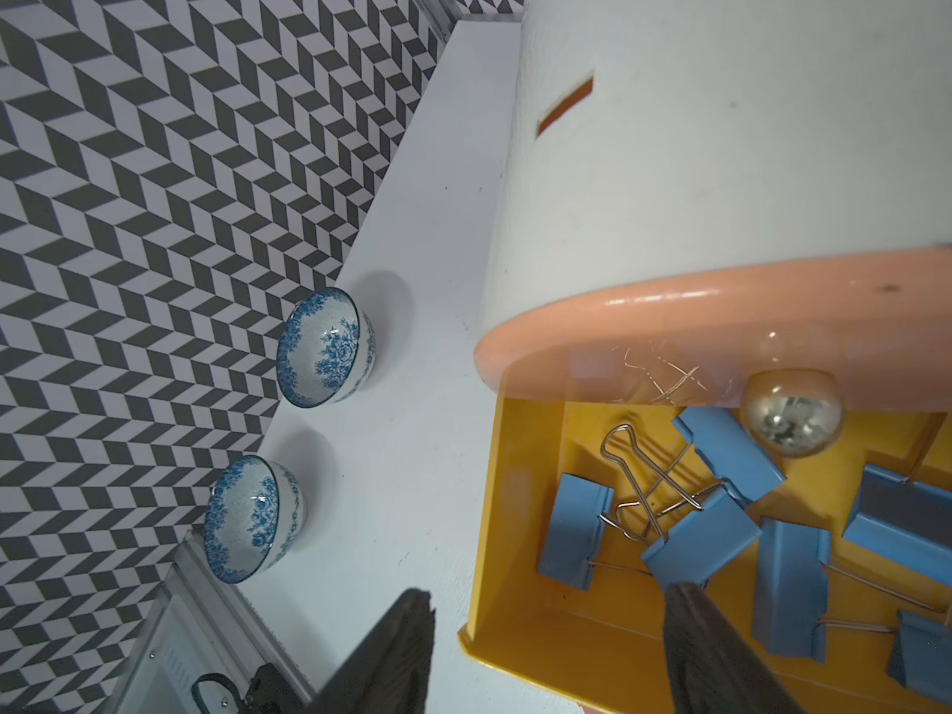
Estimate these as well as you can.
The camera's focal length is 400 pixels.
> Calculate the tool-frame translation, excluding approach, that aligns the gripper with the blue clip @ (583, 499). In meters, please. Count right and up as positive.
(0.032, -0.072)
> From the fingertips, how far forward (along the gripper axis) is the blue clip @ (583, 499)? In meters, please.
0.107
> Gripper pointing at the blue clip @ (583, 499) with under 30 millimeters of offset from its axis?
no
